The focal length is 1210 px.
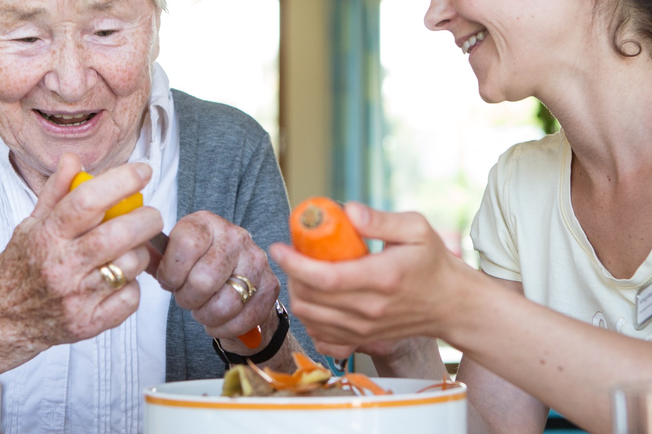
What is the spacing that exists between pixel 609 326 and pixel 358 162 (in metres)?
7.68

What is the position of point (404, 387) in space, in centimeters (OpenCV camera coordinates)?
(8, 17, 121)

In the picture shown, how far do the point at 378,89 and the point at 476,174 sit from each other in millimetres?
1029

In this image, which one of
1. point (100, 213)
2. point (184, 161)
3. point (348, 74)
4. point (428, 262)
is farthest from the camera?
point (348, 74)

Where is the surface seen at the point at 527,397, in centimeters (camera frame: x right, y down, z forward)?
(25, 22, 152)

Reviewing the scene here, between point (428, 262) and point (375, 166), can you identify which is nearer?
point (428, 262)

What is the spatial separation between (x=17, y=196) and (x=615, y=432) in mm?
1127

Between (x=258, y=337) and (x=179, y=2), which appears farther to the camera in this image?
(x=179, y=2)

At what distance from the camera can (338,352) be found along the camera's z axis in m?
1.25

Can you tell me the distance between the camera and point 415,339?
1427mm

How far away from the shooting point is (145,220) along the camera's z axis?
1.27m

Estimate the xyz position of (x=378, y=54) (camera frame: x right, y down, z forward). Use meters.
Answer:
(0.40, -1.24, 9.28)

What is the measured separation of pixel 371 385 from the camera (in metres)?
1.13

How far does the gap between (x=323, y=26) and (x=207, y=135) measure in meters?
7.52

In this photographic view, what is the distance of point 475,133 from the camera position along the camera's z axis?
30.9ft

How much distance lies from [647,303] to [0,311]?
757 millimetres

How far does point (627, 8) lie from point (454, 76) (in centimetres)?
790

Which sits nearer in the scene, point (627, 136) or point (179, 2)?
point (627, 136)

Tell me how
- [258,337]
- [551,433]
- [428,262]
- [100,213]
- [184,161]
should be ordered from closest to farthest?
[428,262] < [100,213] < [258,337] < [184,161] < [551,433]

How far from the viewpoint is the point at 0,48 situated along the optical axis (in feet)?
5.32

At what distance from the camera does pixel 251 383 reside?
1.06 m

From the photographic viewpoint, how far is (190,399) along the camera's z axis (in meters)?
1.00

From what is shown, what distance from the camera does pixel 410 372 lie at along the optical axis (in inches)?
56.7
